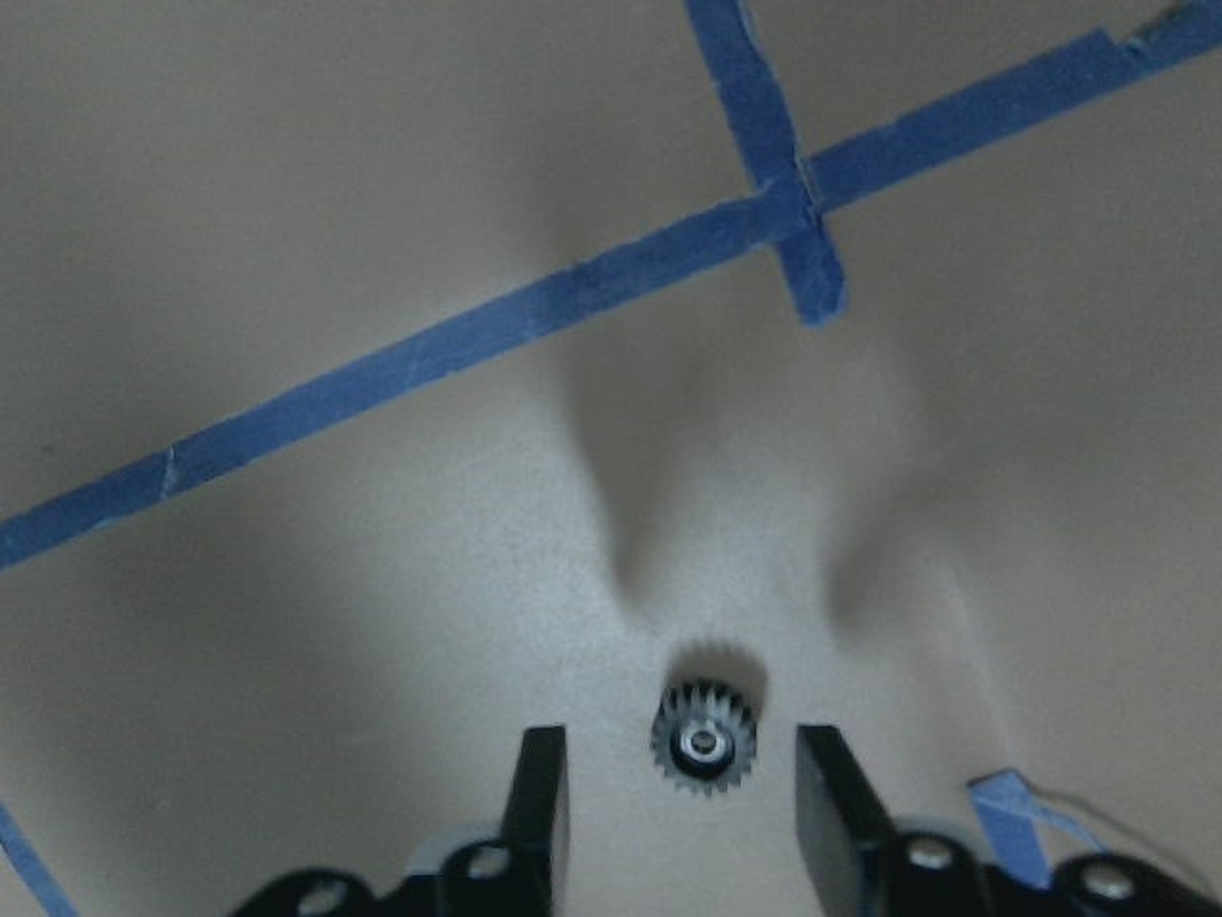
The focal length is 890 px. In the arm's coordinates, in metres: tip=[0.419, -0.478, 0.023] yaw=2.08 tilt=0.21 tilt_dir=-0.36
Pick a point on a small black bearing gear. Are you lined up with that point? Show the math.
Small black bearing gear: at (701, 744)
Where the gripper would land: (692, 699)
Offset right in the image ≈ 0.002 m
Offset up in the image ≈ -0.010 m
Image right, in the arm's axes = (cos(yaw), sin(yaw)) = (cos(2.08), sin(2.08)) = (-0.487, 0.873)
Image up, in the arm's axes = (-sin(yaw), cos(yaw)) = (-0.873, -0.487)
Move = offset right · image right + offset up · image up = 0.002 · (-0.487, 0.873) + (-0.010) · (-0.873, -0.487) = (0.008, 0.007) m
New position = tip + move = (0.419, -0.478) + (0.008, 0.007) = (0.427, -0.471) m
Distance to move = √(0.008² + 0.007²) = 0.011 m
Lined up (within 0.02 m)? 0.011 < 0.02, so yes
